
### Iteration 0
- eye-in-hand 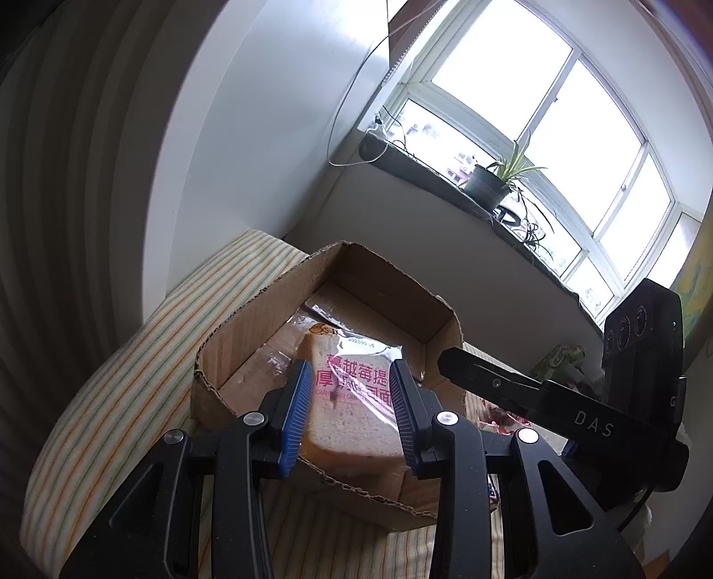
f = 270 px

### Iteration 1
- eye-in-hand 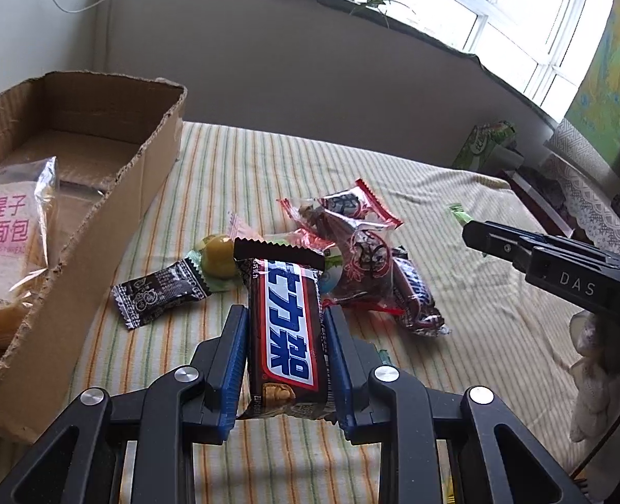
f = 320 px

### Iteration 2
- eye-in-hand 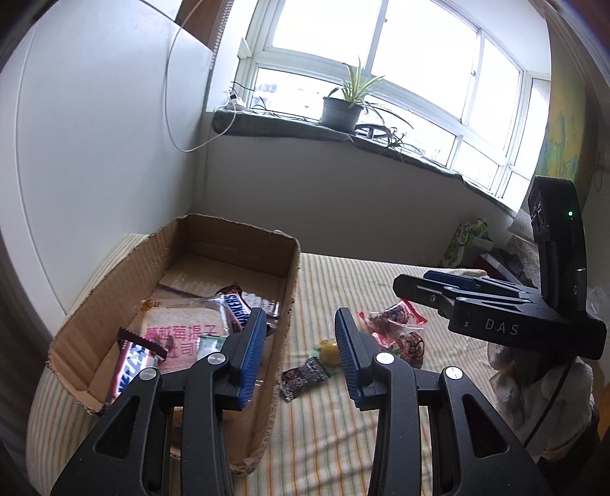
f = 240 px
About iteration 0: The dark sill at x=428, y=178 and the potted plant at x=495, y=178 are 239 mm apart.
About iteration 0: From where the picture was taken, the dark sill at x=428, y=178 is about 691 mm away.
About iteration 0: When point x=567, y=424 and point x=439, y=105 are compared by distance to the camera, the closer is point x=567, y=424.
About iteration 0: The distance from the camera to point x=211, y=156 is 168 mm.
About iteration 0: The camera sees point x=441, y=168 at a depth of 1332 mm.
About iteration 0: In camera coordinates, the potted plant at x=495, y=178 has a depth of 713 mm.
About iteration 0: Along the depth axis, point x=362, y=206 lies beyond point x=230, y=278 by 489 mm.
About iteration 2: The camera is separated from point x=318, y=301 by 302 mm.
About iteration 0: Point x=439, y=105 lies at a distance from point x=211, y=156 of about 1460 mm.
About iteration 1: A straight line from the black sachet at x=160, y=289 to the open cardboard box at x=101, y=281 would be 33 mm long.
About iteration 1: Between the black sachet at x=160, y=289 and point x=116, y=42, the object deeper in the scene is point x=116, y=42.
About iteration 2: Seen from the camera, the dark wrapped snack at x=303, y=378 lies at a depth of 196 mm.
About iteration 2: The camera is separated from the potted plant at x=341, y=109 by 683 mm.
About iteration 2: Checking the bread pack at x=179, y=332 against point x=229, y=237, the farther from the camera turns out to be point x=229, y=237.
